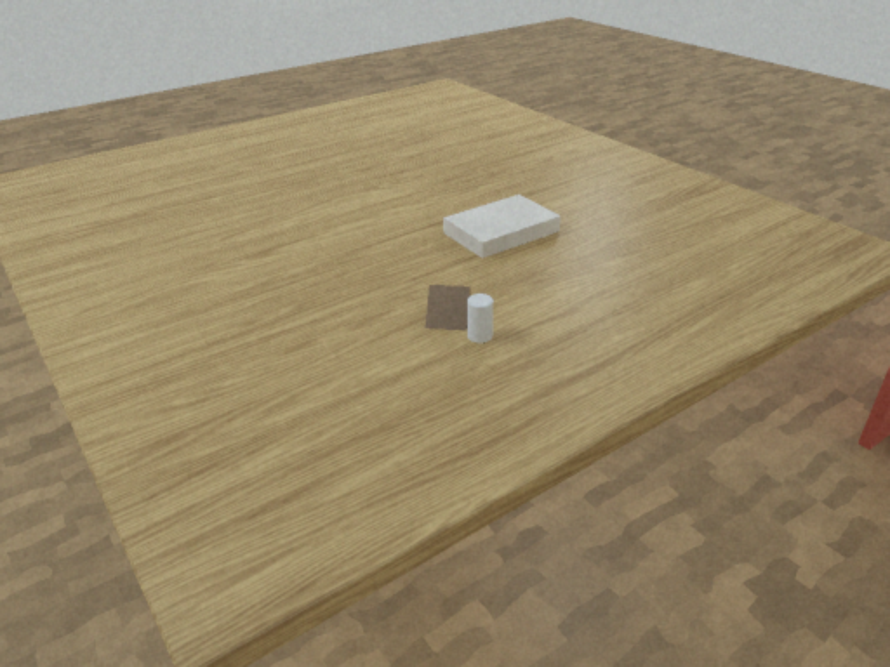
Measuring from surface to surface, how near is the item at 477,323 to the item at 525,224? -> 17.3 centimeters
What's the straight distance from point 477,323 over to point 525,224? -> 26.3 centimeters
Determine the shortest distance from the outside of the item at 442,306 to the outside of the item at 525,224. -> 13.3 centimeters
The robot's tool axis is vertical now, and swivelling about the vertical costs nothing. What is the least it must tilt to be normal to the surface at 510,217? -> 0°
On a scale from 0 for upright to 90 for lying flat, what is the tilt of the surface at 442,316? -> 51°
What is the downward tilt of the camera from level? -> 34°
